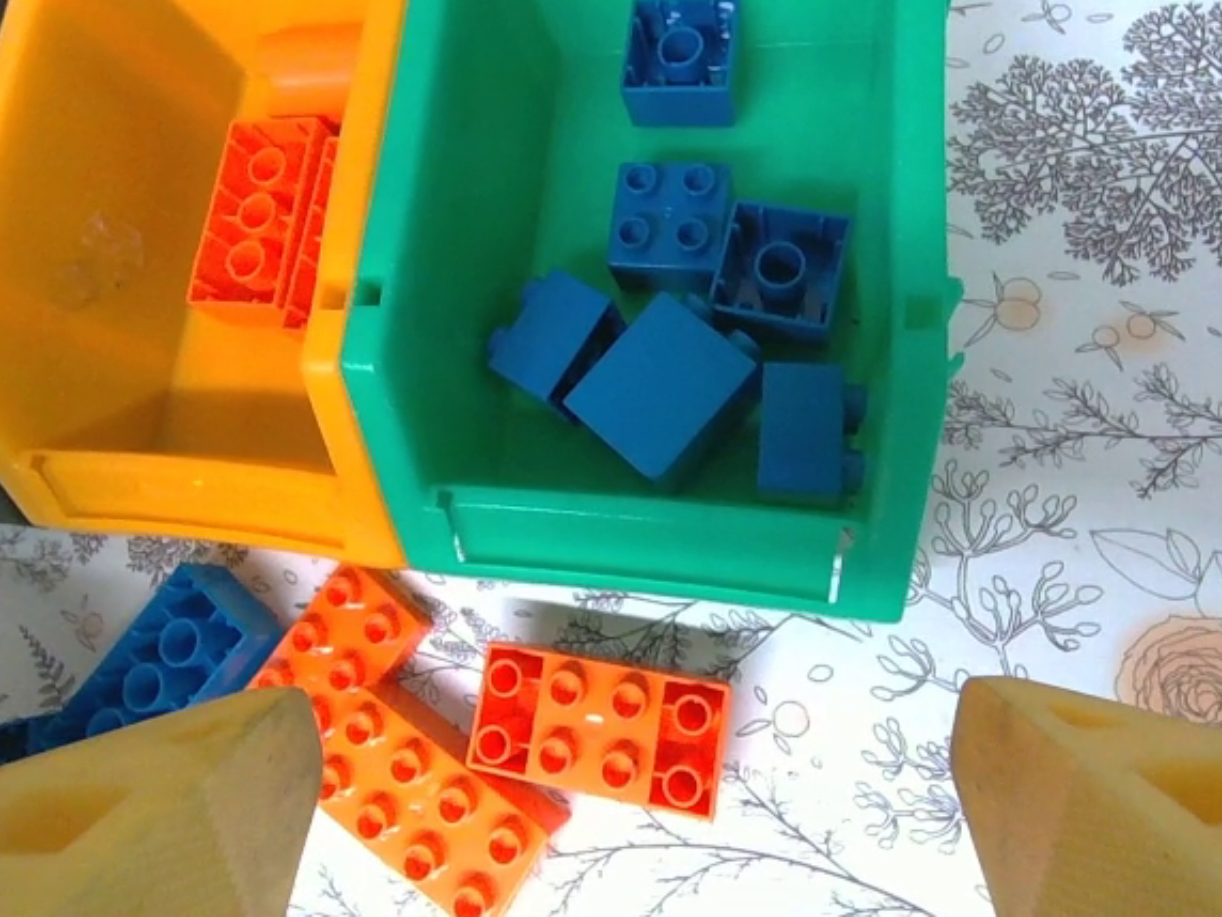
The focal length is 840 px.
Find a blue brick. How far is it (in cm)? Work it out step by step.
Position in the image: (684, 39)
Edges: (627, 60), (733, 60)
Span in the image = 733 - 627 = 106 px
Actual span: about 3.1 cm
Depth = focal length * actual span / span in the image = 840 * 3.1 / 106 = 24.6 cm
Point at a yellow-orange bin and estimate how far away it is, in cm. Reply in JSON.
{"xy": [129, 413], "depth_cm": 25.8}
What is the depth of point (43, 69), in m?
0.226
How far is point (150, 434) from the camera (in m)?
0.267
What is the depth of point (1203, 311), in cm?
21.4
